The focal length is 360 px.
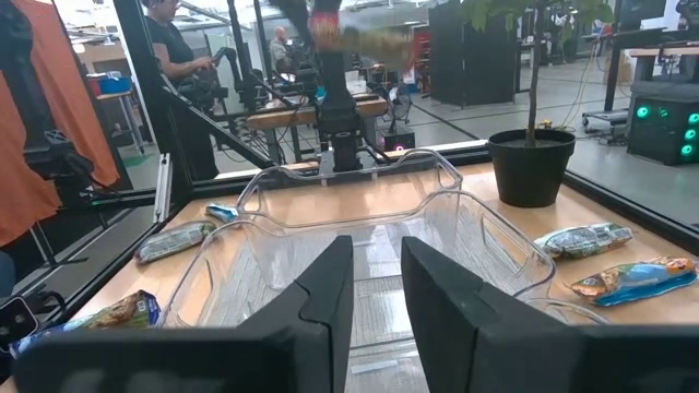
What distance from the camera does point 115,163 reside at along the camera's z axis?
338.5 centimetres

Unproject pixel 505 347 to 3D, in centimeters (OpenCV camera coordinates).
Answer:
(2.3, 2.2, 5.0)

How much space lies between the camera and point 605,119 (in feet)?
11.34

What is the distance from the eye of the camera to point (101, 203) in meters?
0.77

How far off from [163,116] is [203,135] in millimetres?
90

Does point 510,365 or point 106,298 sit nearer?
point 510,365

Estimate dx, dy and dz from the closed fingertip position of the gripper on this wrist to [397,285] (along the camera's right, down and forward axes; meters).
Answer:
(0.041, 0.078, 0.268)

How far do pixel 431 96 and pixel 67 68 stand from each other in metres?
4.28

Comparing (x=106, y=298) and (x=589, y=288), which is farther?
(x=106, y=298)

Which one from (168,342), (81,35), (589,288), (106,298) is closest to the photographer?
(168,342)

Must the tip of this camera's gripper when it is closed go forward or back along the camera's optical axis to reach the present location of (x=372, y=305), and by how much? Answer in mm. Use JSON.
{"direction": "forward", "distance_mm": 243}

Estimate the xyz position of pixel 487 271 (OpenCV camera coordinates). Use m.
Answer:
(0.151, 0.083, 0.382)

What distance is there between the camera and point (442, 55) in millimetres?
4968

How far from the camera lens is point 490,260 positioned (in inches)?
15.85

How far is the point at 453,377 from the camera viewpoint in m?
0.07

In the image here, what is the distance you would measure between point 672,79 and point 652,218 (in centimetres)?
372.7

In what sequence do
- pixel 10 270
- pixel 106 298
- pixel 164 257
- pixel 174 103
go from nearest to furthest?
pixel 106 298 → pixel 164 257 → pixel 174 103 → pixel 10 270

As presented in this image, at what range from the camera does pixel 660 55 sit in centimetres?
283.0

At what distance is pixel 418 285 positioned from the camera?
87 mm

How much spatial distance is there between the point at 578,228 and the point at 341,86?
1.408ft

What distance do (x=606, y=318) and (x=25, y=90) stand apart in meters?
1.01

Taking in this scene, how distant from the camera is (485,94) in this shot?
5.00 m

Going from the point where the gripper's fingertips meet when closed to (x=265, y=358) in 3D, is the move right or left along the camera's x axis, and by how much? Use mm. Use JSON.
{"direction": "left", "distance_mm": 18}

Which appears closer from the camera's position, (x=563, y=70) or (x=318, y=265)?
(x=318, y=265)

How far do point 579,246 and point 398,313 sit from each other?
21.8cm

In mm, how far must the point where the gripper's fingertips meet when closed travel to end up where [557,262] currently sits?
355

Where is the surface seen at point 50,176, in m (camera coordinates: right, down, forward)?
(-0.627, -0.040, 0.728)
